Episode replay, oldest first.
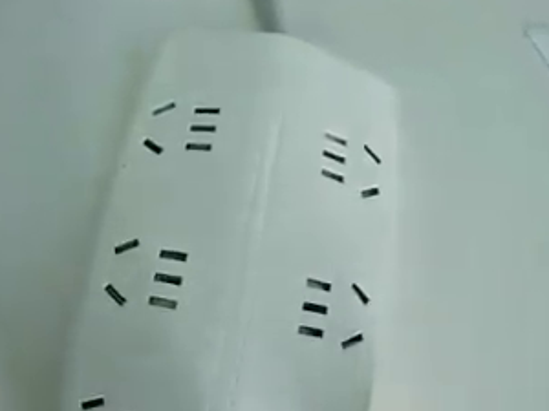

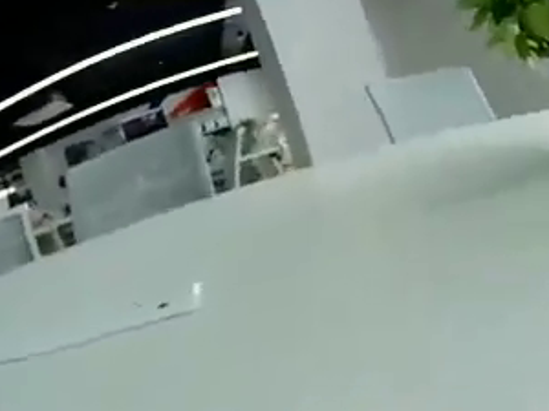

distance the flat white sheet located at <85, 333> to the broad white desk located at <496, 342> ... 0.30 m
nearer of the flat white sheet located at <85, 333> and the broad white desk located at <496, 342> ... the broad white desk
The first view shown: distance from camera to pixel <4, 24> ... 0.15 m
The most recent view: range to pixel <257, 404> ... 0.16 m
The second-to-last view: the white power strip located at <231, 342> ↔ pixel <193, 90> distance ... 0.08 m
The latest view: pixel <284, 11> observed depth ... 2.24 m
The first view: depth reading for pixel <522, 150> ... 0.18 m
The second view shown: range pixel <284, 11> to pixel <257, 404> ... 2.46 m
